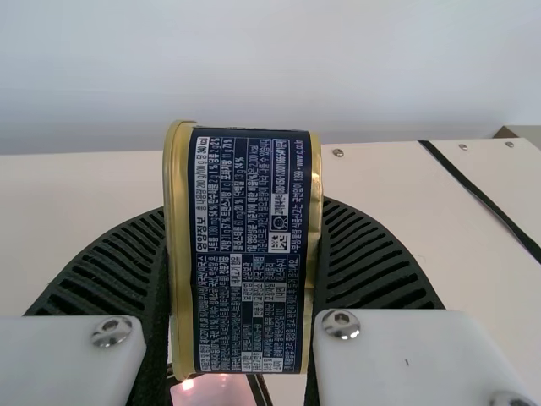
Quick one: is the can under 80 mm wide? Answer: Yes
What's the physical length of the can? No need to be exact. Tell me briefly. Answer: The real-world length of the can comes to approximately 81 mm.
